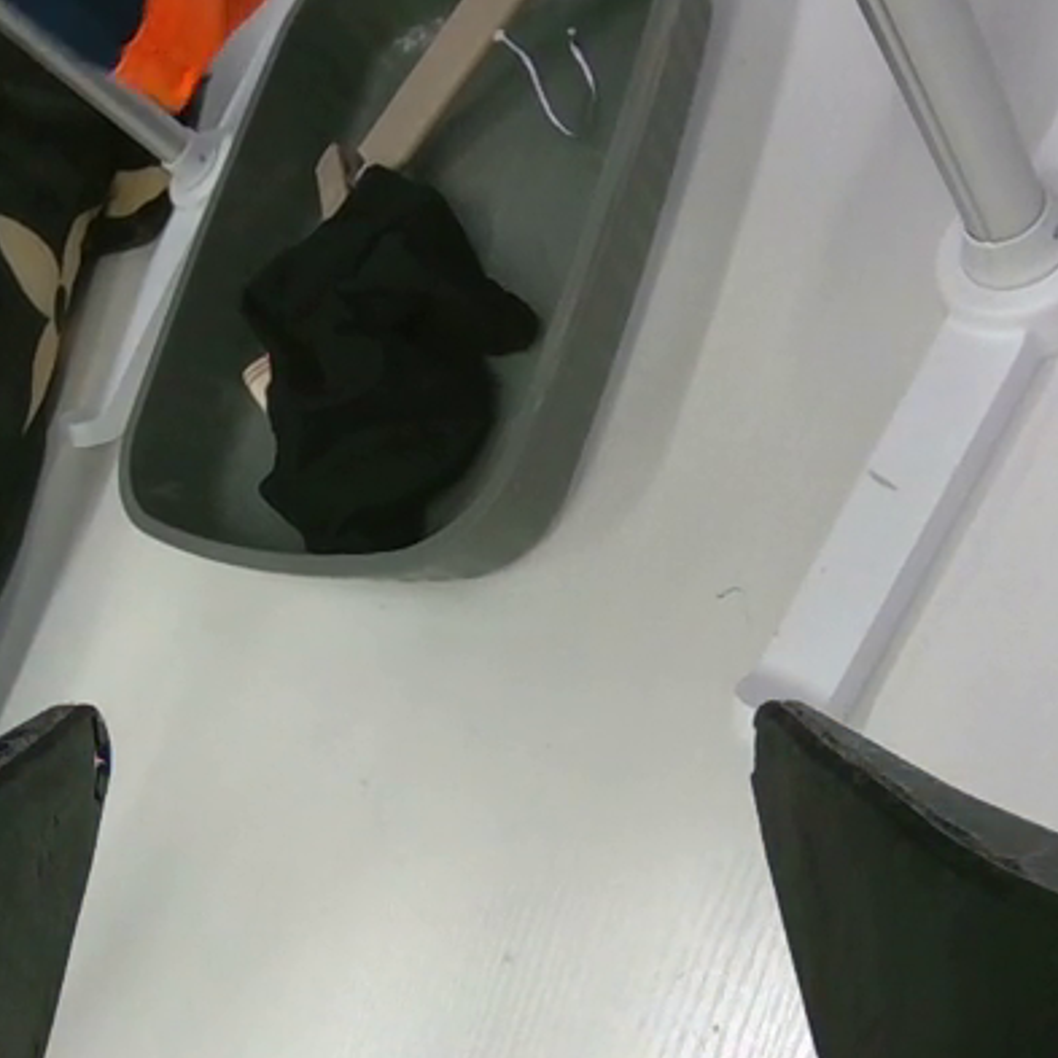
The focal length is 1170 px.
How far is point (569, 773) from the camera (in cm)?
44.5
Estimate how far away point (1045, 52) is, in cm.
42.4
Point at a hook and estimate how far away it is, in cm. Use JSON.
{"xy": [520, 49], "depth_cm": 59.3}
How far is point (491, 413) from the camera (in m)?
0.524
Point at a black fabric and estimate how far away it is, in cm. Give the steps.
Position in the image: (378, 308)
Opposite edges: (266, 476), (483, 270)
Span in the image = √((483 − 266)² + (476 − 270)²) = 299 px
Physical span ≈ 14.7 cm
Depth = focal length × physical span ÷ span in the image = 1170 × 14.7 ÷ 299 = 57.5 cm
